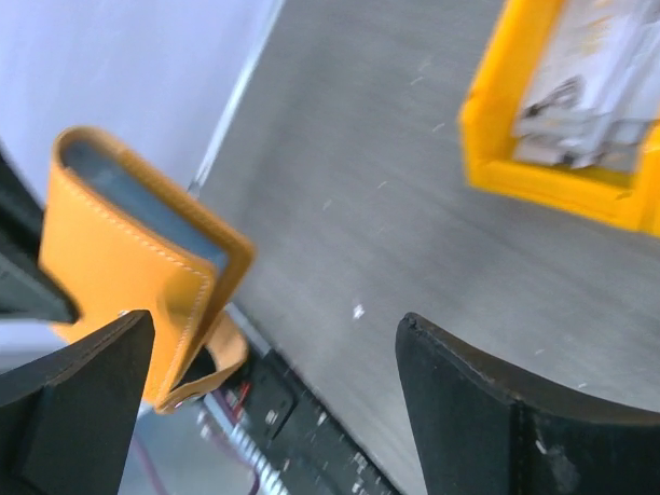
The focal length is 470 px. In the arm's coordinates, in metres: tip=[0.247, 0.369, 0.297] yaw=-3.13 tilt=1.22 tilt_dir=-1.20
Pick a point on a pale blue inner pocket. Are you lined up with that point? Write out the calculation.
Pale blue inner pocket: pixel (142, 198)
Spot straight below the gripper: (537, 341)
Offset right in the picture: about -0.020 m
Offset up in the picture: about 0.036 m
Picture right, in the arm's axes = (cos(yaw), sin(yaw)) = (cos(-3.13), sin(-3.13)) = (-1.000, -0.012)
Picture up, in the arm's axes = (-sin(yaw), cos(yaw)) = (0.012, -1.000)
Move = offset right * picture right + offset up * picture up = -0.020 * (-1.000, -0.012) + 0.036 * (0.012, -1.000) = (0.020, -0.036) m
Target = tip + move = (0.247, 0.369) + (0.020, -0.036) = (0.267, 0.333) m
Distance to move = sqrt(0.020^2 + (-0.036)^2) = 0.041 m
Lined up (within 0.02 m)? 0.041 >= 0.02, so no
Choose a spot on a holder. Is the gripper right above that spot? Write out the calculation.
Holder: pixel (119, 253)
Spot straight below the gripper: (537, 341)
Offset right in the picture: about -0.028 m
Offset up in the picture: about 0.020 m
Picture right, in the arm's axes = (cos(yaw), sin(yaw)) = (cos(-3.13), sin(-3.13)) = (-1.000, -0.012)
Picture up, in the arm's axes = (-sin(yaw), cos(yaw)) = (0.012, -1.000)
Move = offset right * picture right + offset up * picture up = -0.028 * (-1.000, -0.012) + 0.020 * (0.012, -1.000) = (0.028, -0.020) m
Target = tip + move = (0.247, 0.369) + (0.028, -0.020) = (0.275, 0.349) m
Distance to move = sqrt(0.028^2 + (-0.020)^2) = 0.034 m
Lined up (within 0.02 m)? 0.034 >= 0.02, so no
